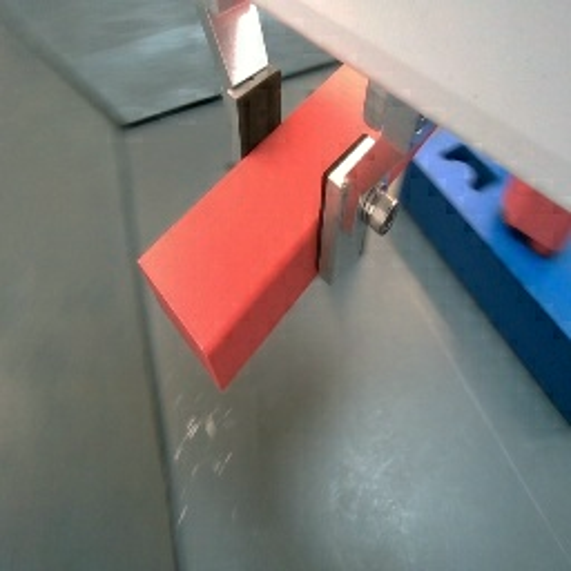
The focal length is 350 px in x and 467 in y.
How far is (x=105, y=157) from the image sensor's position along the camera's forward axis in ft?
1.38

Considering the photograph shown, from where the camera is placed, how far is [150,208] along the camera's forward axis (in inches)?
16.00

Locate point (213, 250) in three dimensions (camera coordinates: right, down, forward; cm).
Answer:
(-2.4, -0.9, 12.6)

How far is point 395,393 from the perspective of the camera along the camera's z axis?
0.29 m

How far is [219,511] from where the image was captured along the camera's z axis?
0.26 metres

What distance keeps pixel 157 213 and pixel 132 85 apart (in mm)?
171

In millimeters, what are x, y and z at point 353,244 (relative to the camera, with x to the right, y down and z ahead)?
(30, -12, 139)

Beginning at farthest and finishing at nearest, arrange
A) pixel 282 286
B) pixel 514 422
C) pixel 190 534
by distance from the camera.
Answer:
pixel 514 422
pixel 190 534
pixel 282 286

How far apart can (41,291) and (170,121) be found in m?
0.28

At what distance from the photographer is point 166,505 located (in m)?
0.25

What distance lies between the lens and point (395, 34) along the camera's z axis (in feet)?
0.23

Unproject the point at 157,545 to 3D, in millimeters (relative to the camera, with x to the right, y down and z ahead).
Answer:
(-82, 131, 232)

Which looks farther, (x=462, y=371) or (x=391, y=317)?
(x=391, y=317)

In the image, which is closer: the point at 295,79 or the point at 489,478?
the point at 489,478

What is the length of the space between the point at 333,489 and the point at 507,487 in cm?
12.8

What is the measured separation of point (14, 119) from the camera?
351 mm

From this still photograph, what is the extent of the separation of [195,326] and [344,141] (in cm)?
8.4

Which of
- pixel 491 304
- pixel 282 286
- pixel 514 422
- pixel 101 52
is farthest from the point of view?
pixel 101 52

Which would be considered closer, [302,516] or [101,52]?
[302,516]

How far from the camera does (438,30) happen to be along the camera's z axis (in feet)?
0.20

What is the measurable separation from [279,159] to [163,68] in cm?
41.8

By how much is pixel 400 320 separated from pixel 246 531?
190 mm

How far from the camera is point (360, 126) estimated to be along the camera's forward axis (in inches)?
5.82
